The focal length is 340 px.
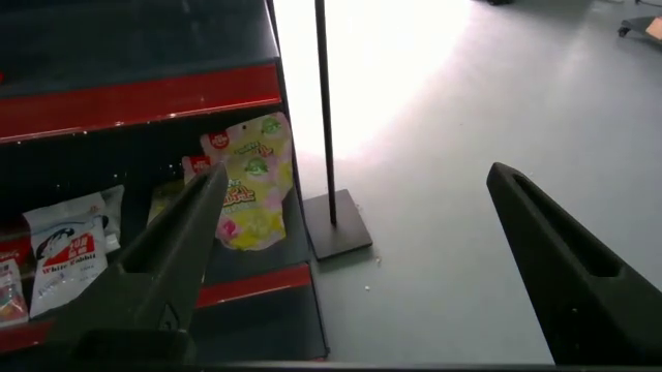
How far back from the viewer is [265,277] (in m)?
0.651

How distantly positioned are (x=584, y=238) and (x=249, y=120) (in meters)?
0.639

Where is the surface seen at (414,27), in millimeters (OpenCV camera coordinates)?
(603, -1132, 2383)

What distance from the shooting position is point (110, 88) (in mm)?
331

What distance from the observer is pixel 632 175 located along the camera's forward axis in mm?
1528

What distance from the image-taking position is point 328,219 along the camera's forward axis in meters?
1.322

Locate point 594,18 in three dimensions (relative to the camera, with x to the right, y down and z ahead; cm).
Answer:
(190.3, -121.9, 241.5)

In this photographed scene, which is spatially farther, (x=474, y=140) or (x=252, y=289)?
(x=474, y=140)

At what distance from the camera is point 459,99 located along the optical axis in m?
1.867

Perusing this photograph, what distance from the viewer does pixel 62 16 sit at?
485 millimetres

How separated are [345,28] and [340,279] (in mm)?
1862

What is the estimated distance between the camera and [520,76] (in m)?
2.001

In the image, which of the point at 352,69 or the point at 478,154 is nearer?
the point at 478,154

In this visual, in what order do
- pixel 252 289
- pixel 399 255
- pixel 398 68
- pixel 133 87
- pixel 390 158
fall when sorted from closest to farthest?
pixel 133 87
pixel 252 289
pixel 399 255
pixel 390 158
pixel 398 68

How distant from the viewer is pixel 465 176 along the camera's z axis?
1.522 meters

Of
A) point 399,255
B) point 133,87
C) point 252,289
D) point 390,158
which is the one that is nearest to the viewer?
point 133,87

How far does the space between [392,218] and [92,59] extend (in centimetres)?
116.5

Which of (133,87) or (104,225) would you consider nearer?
(133,87)

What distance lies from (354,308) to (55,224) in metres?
0.858

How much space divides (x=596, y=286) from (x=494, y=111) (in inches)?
77.55

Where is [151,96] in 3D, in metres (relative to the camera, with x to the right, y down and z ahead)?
(-0.178, -0.092, 0.340)

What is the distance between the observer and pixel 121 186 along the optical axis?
0.787 m

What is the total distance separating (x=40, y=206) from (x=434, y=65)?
2.015 metres
